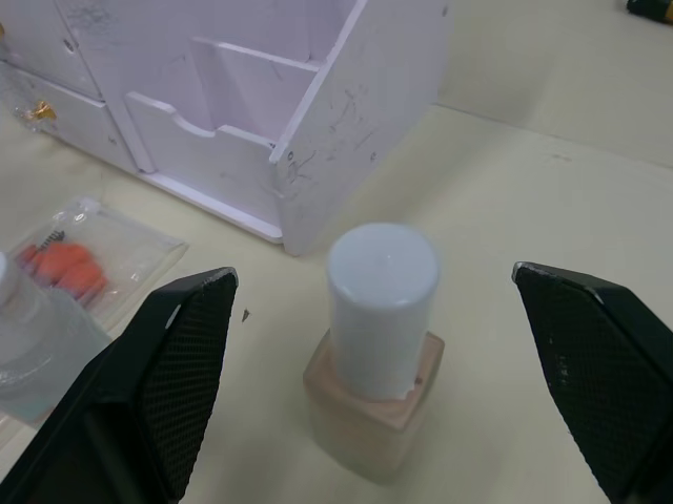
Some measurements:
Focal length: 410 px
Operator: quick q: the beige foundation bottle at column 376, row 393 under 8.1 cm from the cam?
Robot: no
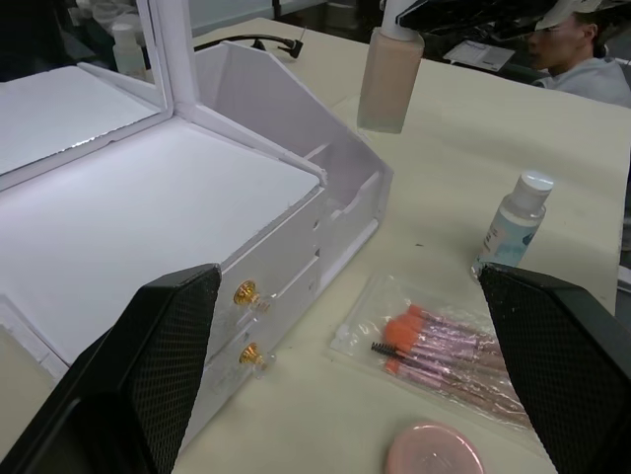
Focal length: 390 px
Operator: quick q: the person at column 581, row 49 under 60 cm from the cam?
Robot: no
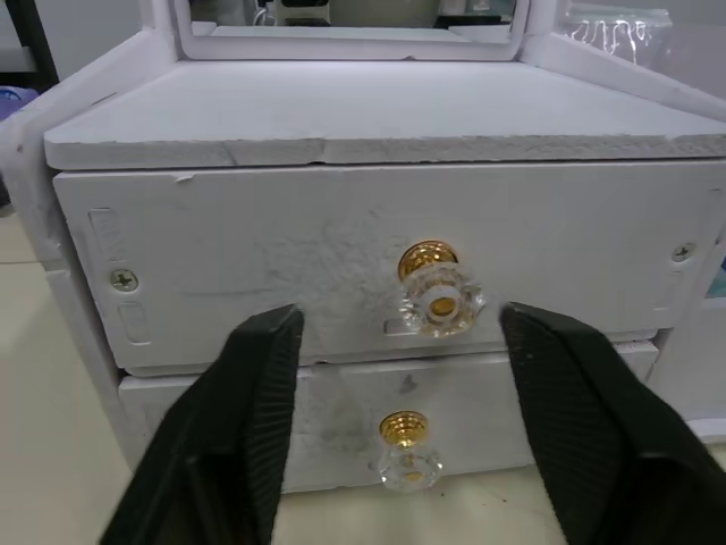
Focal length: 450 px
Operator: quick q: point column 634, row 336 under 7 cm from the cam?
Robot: no
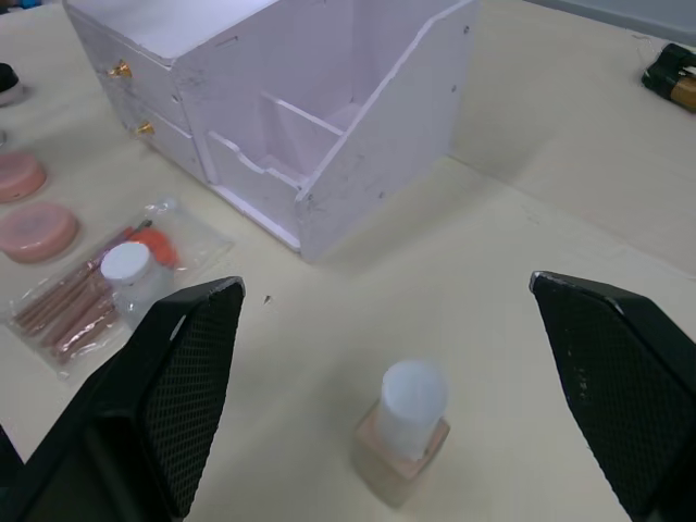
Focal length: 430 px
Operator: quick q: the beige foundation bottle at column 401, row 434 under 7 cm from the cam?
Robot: no
